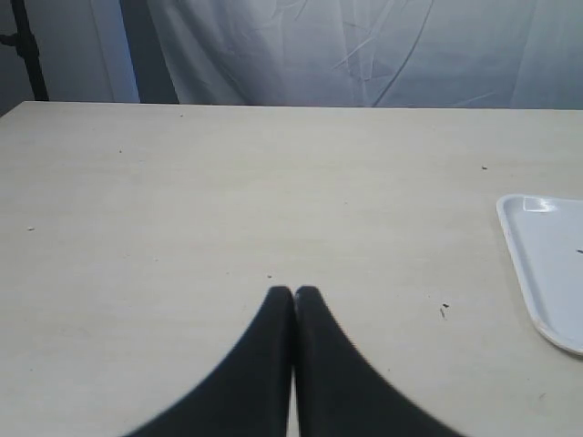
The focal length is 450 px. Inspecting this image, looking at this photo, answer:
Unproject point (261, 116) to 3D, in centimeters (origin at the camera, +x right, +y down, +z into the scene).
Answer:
(-4.0, -11.7, 63.9)

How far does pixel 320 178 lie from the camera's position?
0.495 meters

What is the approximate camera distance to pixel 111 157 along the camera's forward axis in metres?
0.528

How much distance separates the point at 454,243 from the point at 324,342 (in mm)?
346

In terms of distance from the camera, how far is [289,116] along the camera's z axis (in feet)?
2.090

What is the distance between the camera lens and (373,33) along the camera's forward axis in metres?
0.746

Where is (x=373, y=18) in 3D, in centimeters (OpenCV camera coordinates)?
(13.6, -29.2, 73.5)

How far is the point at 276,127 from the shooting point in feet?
1.992

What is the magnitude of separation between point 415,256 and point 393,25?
48.5 cm

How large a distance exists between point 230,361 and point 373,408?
0.088ft

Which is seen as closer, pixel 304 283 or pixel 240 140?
pixel 304 283

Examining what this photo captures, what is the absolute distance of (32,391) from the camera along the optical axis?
11.00 inches

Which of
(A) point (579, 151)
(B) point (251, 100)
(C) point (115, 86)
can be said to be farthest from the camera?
(C) point (115, 86)

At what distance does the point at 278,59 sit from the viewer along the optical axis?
79.8 cm

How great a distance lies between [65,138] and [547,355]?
1.824 ft

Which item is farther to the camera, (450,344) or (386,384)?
(450,344)

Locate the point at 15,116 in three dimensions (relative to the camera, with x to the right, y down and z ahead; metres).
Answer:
(-0.376, -0.111, 0.622)

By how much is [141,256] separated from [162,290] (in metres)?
0.049

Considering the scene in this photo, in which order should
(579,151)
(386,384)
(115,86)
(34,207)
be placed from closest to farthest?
1. (386,384)
2. (34,207)
3. (579,151)
4. (115,86)

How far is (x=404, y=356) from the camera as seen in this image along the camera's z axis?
302 mm

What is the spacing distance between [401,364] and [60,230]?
1.034 ft

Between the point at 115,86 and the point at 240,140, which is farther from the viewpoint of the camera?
the point at 115,86

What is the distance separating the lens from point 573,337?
315 mm
